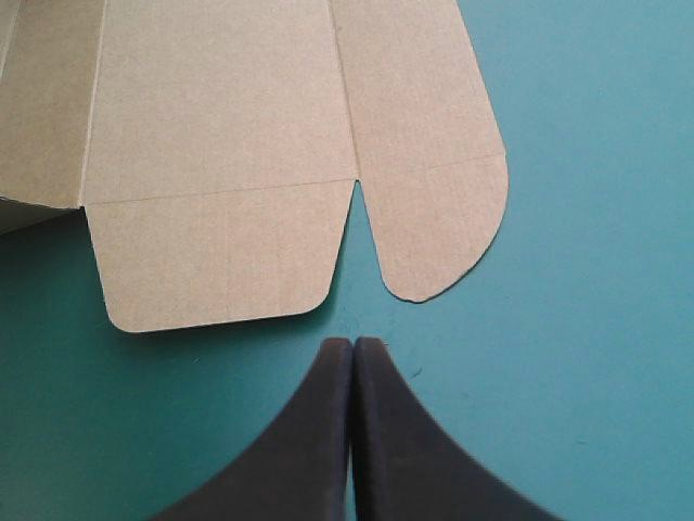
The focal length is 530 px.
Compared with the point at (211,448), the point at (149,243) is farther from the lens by 2.4 inches.
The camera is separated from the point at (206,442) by 11.6 inches.
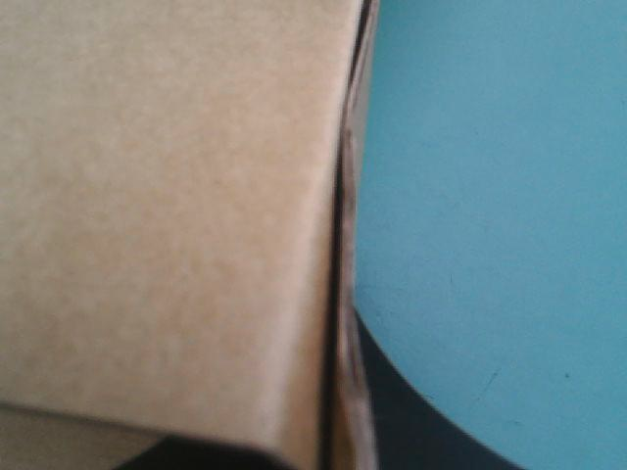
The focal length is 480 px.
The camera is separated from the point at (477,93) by 12.6 inches.
